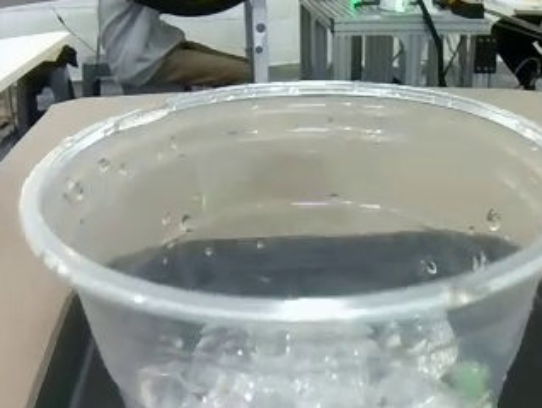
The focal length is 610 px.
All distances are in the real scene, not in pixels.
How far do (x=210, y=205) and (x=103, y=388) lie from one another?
171 mm

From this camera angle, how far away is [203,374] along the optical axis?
0.072 m

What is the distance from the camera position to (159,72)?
7.753 feet

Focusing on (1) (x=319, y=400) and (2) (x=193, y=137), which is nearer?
(1) (x=319, y=400)

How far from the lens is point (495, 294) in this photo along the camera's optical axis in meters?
0.071

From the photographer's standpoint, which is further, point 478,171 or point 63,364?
point 63,364

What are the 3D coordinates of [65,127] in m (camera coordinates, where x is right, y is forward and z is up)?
(-0.211, 0.607, 0.080)

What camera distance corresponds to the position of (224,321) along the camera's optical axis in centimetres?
6.5

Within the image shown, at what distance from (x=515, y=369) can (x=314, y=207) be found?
0.613 ft

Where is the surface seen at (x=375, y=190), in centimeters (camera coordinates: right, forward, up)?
(2.2, 13.1, 0.3)

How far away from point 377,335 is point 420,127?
0.067 metres

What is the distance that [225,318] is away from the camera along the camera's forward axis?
6.4 centimetres

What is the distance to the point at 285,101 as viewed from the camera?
127 mm

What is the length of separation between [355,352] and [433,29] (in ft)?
7.527

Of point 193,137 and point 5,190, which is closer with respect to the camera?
point 193,137

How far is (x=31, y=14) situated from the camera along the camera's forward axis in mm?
3473

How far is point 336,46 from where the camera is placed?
2.325m
